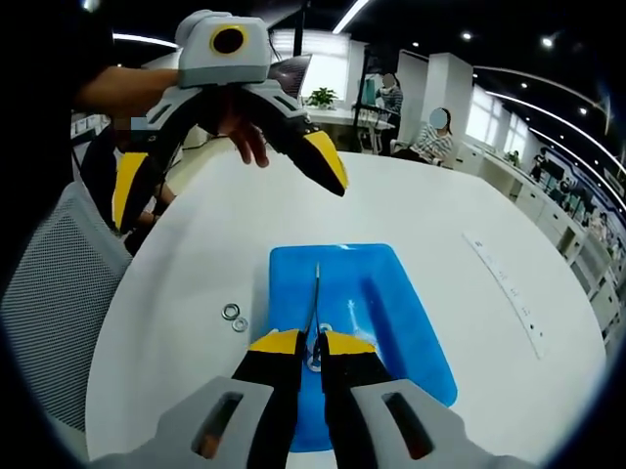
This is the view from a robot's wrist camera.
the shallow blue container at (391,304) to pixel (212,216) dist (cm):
29.5
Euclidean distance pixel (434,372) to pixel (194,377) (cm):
19.7
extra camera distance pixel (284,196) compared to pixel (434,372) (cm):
26.7
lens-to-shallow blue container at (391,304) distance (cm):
18.7
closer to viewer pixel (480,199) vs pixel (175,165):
pixel (480,199)
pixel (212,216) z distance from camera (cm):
31.3
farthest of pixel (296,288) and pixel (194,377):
pixel (296,288)
